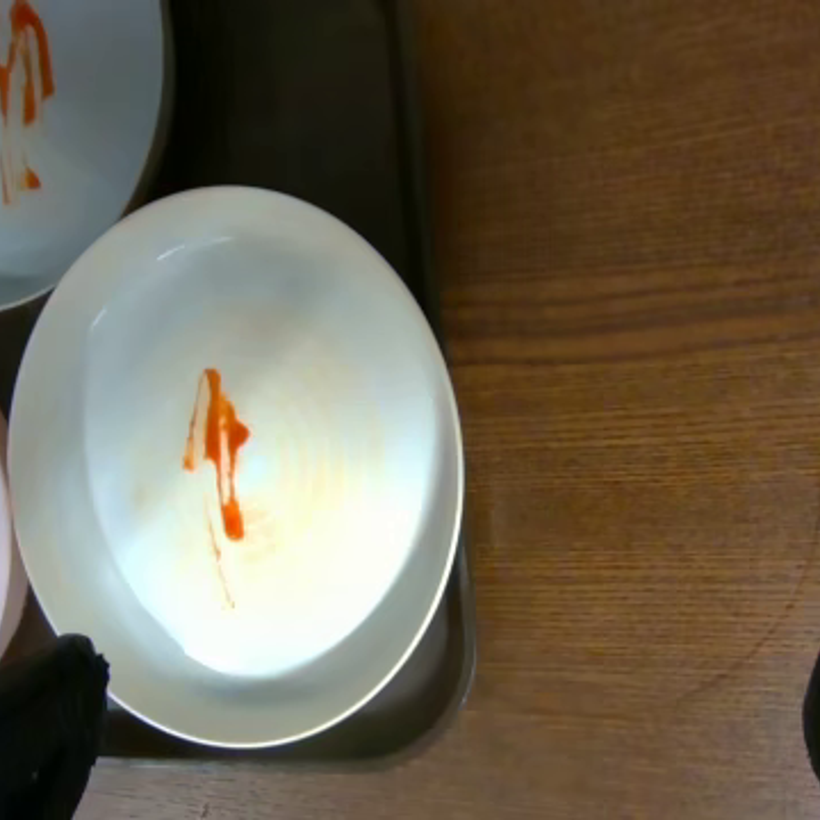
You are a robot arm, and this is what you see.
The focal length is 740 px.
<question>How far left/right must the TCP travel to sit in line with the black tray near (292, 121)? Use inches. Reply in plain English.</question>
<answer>In the left-right direction, the black tray near (292, 121) is displaced from the claw by 2.4 inches to the left.</answer>
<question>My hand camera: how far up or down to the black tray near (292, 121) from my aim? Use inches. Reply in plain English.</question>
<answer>To bring the jaws onto the black tray near (292, 121) vertically in the wrist view, the gripper should travel 2.1 inches up.</answer>
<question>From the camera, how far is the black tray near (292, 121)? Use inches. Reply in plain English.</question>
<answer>Seen from the camera, the black tray near (292, 121) lies at a depth of 10.8 inches.</answer>
